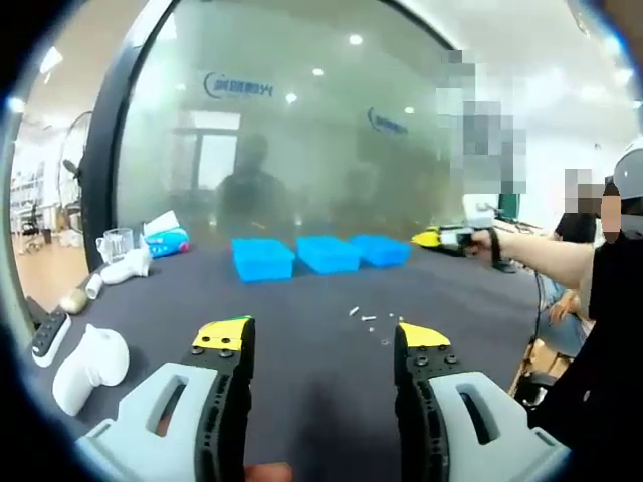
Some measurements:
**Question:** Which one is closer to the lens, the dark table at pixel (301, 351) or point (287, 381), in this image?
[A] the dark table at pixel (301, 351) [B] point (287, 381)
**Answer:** B

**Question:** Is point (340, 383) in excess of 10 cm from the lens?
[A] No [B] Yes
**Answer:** B

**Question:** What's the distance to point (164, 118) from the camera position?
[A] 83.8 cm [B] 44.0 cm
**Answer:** B

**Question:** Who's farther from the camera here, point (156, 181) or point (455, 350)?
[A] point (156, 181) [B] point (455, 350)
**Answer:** A

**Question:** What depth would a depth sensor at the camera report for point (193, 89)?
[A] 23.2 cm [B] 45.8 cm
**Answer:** B

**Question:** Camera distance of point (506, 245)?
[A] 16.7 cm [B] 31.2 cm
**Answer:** B

